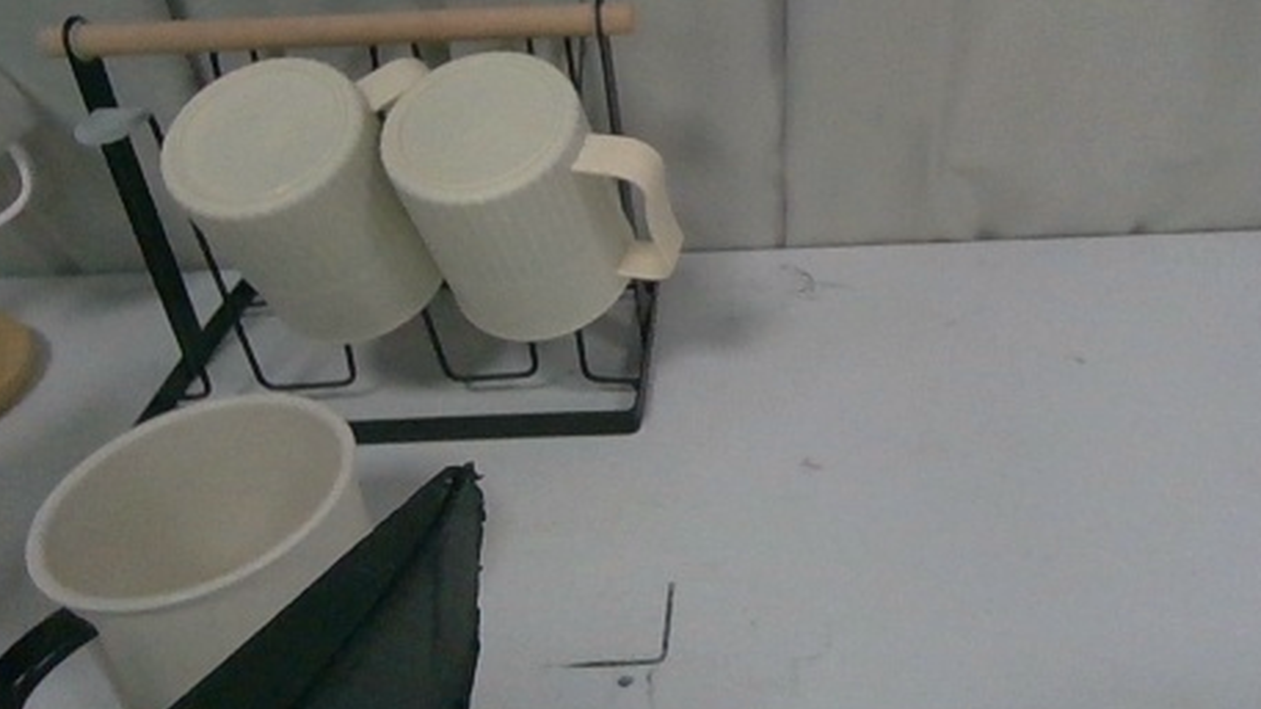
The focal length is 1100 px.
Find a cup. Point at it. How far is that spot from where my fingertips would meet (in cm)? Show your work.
Where the fingertips would meet: pixel (882, 473), depth ≈ 10.0 cm
Cup: pixel (503, 177), depth ≈ 39.0 cm
Forward = object depth - fingertip depth = 39.0 - 10.0 = 29.0 cm
Right of the fingertips ≈ -11.2 cm
Down from the fingertips ≈ -4.0 cm
Distance = sqrt(forward^2 + right^2 + down^2) = sqrt(29.0^2 + (-11.2)^2 + (-4.0)^2) = 31.3 cm
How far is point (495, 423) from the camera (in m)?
0.491
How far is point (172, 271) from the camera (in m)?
0.509
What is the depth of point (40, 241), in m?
0.606
